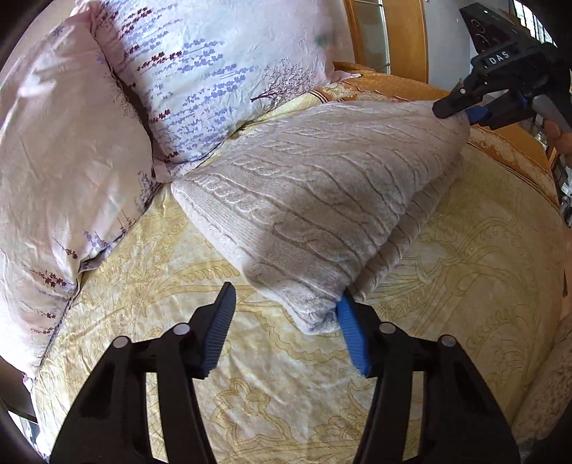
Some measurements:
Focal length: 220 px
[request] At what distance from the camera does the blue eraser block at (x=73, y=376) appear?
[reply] There isn't a blue eraser block in this view.
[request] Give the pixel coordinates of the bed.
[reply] (x=465, y=286)
